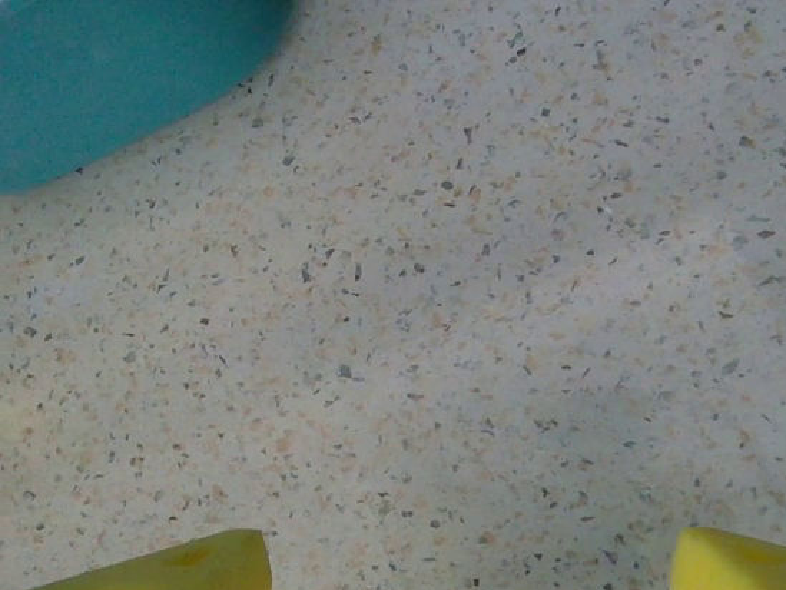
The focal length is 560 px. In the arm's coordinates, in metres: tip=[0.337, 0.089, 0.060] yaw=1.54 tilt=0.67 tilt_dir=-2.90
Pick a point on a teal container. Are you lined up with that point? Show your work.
Teal container: pixel (100, 72)
Where the gripper would land if lowered straight down: (509, 521)
Gap right in the image ~ -0.094 m
Gap up in the image ~ 0.112 m
Image right, in the arm's axes = (cos(yaw), sin(yaw)) = (cos(1.54), sin(1.54)) = (0.031, 1.000)
Image up, in the arm's axes = (-sin(yaw), cos(yaw)) = (-1.000, 0.031)
Move = gap right * image right + gap up * image up = -0.094 * (0.031, 1.000) + 0.112 * (-1.000, 0.031) = (-0.115, -0.091) m
Target = tip + move = (0.337, 0.089) + (-0.115, -0.091) = (0.222, -0.002) m
Length of the move = sqrt((-0.115)**2 + (-0.091)**2) = 0.147 m
Lined up (within 0.02 m)? 0.147 >= 0.02, so no
